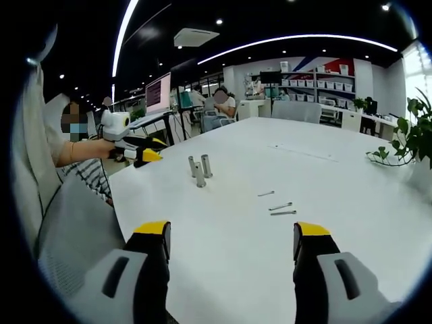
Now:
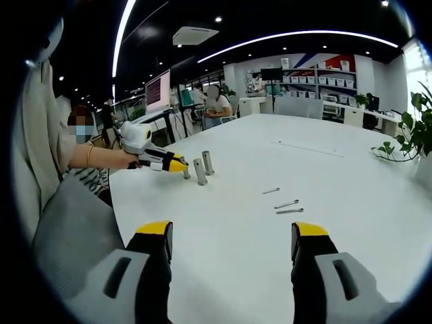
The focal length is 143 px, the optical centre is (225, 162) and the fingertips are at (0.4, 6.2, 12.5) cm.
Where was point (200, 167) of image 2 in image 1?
[199, 170]
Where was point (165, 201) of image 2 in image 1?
[165, 202]
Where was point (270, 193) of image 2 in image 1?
[265, 195]
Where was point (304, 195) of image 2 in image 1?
[298, 198]
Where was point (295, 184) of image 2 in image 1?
[290, 187]
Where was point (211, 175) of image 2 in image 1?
[210, 177]
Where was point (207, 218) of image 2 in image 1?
[206, 218]
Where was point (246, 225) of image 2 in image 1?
[243, 226]
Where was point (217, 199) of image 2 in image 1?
[215, 200]
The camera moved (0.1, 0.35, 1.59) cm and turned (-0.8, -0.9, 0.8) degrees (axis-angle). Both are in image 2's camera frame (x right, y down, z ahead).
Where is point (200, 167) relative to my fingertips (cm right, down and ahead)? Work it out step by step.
In image 1: (199, 170)
Lens distortion: small
Corrected for the turn = (199, 170) rotated by (0.8, 0.9, -0.8) degrees = (201, 168)
Shift in x = 201 - 200 = 1 px, too small to triangulate
Depth ~ 33.1 cm
Right of the camera = (x - centre x) * depth / focal length = (200 - 225) * 33.1 / 143 = -5.8 cm
Down from the camera = (y - centre y) * depth / focal length = (167 - 162) * 33.1 / 143 = 1.2 cm
Offset = (right, down, depth) - fingertips = (-5.8, 1.2, 33.1) - (0.4, 6.2, 12.5) = (-6.2, -5.0, 20.6) cm
Would the fingertips close on that exact spot? no
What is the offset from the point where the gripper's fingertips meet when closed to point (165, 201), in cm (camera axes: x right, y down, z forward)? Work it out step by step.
In image 1: (165, 202)
Lens distortion: small
Corrected for the turn = (165, 202) rotated by (0.8, 0.9, -0.8) degrees = (168, 200)
Shift in x = 168 - 165 = 3 px, too small to triangulate
Depth ~ 30.5 cm
Right of the camera ~ -14.2 cm
Down from the camera ~ 9.1 cm
Offset = (right, down, depth) - fingertips = (-14.2, 9.1, 30.5) - (0.4, 6.2, 12.5) = (-14.6, 2.9, 18.0) cm
Would the fingertips close on that exact spot? no
